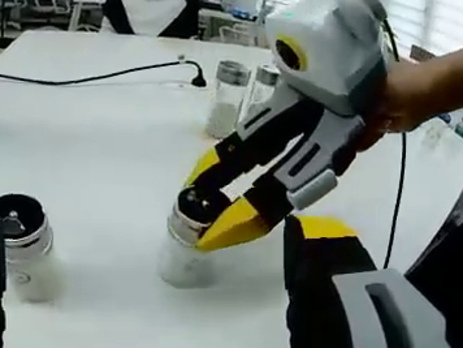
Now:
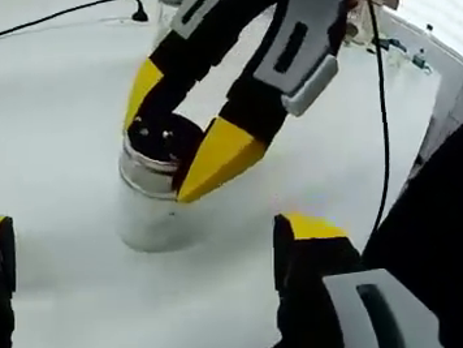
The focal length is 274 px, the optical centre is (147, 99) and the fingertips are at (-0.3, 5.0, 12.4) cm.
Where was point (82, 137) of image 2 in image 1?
[138, 193]
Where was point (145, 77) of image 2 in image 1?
[205, 160]
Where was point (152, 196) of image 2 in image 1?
[187, 246]
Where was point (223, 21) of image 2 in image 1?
[273, 132]
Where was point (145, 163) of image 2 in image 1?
[184, 221]
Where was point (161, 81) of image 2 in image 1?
[216, 165]
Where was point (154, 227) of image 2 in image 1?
[186, 269]
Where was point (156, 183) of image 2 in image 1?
[190, 236]
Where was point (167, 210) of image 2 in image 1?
[198, 258]
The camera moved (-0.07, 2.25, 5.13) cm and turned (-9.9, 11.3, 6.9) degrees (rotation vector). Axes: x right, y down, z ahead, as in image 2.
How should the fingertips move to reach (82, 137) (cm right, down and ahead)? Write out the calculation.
Same point in image 1: (138, 193)
Lens distortion: too large to triangulate
Depth by eye: about 26.1 cm
Right of the camera = (x - centre x) * depth / focal length = (82 - 147) * 26.1 / 274 = -6.2 cm
Down from the camera = (y - centre y) * depth / focal length = (137 - 99) * 26.1 / 274 = 3.6 cm
From the fingertips = (right, down, depth) - fingertips = (-6.2, 3.6, 26.1) - (-0.3, 5.0, 12.4) = (-5.9, -1.4, 13.7) cm
Is that point where the fingertips would close? no
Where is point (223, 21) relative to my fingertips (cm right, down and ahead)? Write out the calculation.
Same point in image 1: (273, 132)
Lens distortion: too large to triangulate
Depth by eye: about 14.9 cm
Right of the camera: about 4.4 cm
Down from the camera: about -4.4 cm
From the fingertips = (right, down, depth) - fingertips = (4.4, -4.4, 14.9) - (-0.3, 5.0, 12.4) = (4.7, -9.4, 2.5) cm
Is that point where the fingertips would close? no
